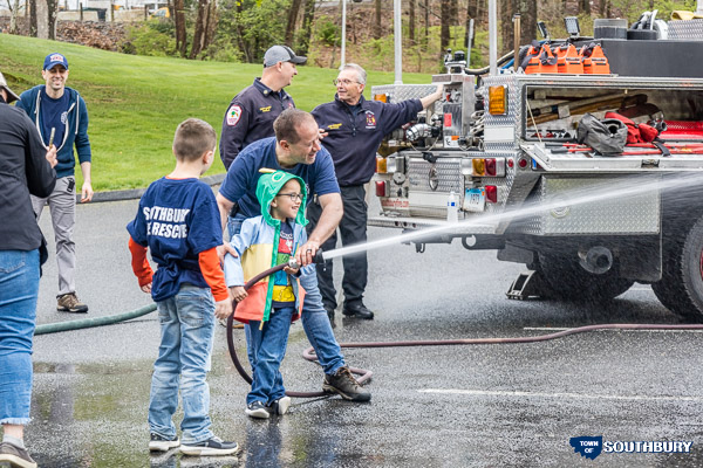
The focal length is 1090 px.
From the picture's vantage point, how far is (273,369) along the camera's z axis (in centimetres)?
577

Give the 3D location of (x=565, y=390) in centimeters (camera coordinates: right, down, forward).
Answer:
(123, 90, 629)

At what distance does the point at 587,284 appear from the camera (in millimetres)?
9719

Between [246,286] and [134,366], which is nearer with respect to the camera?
[246,286]

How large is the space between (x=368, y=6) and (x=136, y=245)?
173 ft

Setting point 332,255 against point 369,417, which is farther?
point 332,255

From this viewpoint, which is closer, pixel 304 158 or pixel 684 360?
pixel 304 158

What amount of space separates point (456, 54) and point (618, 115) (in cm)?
164

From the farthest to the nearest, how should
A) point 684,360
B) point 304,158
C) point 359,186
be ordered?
point 359,186
point 684,360
point 304,158

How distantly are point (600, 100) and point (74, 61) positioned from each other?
28.4 meters

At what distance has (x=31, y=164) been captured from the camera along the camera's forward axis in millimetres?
5074

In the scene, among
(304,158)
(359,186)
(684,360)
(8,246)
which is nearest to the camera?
(8,246)

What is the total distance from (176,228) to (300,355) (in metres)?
2.61

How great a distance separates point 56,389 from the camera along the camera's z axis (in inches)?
255

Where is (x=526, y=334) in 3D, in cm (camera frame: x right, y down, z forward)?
(130, 74, 810)

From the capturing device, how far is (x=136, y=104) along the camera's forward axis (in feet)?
92.9

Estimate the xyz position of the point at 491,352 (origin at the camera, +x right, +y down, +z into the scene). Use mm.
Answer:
(949, 806, 7406)

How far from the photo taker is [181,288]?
5.05m

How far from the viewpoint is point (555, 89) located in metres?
8.48

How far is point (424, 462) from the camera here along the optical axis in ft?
16.1

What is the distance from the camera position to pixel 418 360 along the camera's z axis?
716 cm

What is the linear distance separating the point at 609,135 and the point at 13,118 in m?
4.48

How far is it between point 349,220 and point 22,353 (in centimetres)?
413
